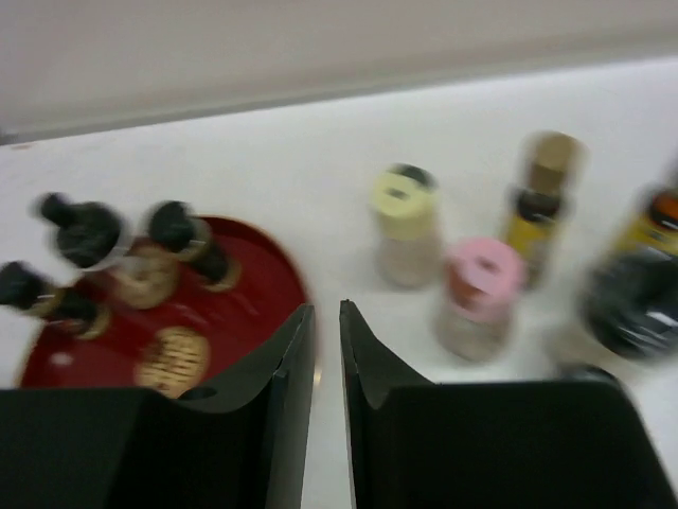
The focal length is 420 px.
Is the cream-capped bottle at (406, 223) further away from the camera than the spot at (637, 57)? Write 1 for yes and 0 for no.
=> 0
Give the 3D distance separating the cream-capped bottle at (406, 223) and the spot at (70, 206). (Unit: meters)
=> 0.268 m.
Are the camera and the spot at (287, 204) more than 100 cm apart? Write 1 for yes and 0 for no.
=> 0
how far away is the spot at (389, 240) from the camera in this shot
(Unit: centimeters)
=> 32.3 cm.
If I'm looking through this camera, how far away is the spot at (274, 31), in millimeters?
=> 486 mm.
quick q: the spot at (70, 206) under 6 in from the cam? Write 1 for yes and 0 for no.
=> 0
